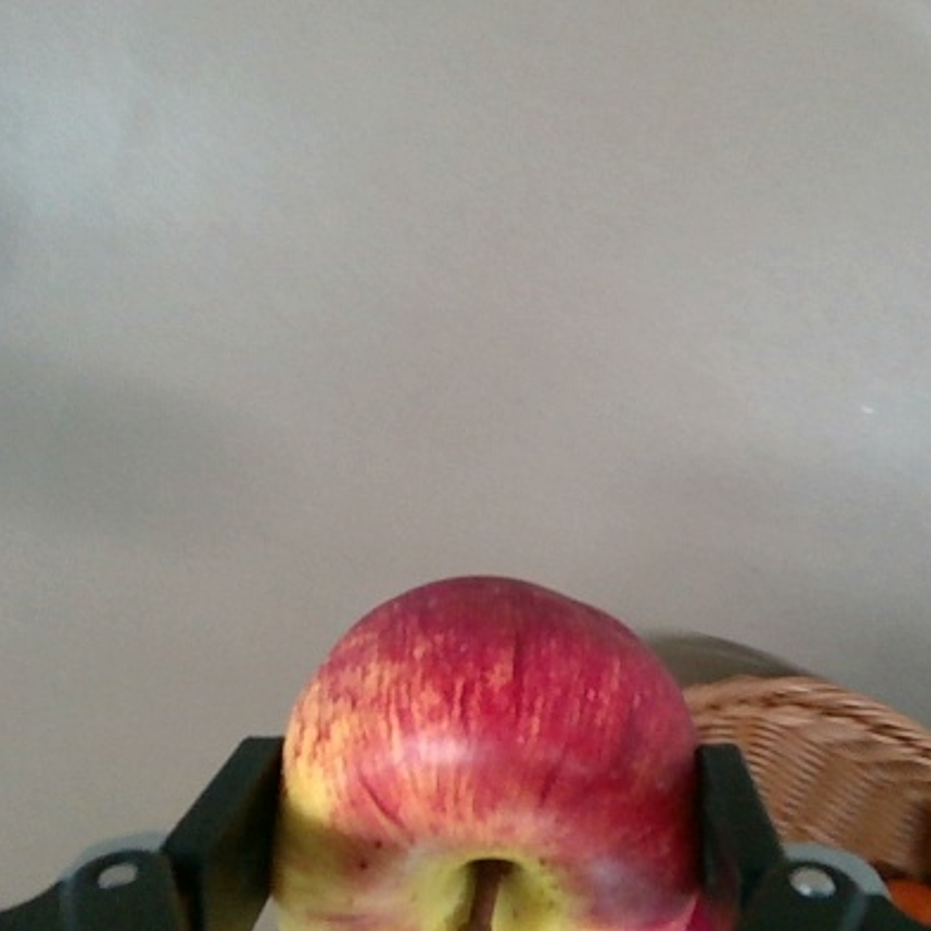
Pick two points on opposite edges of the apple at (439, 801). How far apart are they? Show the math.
Actual size ~ 6.0 cm
Endpoints: (281, 801), (692, 801)
Size in pixels = 692 - 281 = 411 px
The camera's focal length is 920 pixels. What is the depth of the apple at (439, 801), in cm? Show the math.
Depth = focal length * actual size / size in pixels = 920 * 6.0 / 411 = 13.4 cm
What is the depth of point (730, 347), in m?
0.473
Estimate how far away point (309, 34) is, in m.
0.435
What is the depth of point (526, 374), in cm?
46.8
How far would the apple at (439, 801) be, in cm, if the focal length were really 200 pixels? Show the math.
Depth = focal length * actual size / size in pixels = 200 * 6.0 / 411 = 2.9 cm
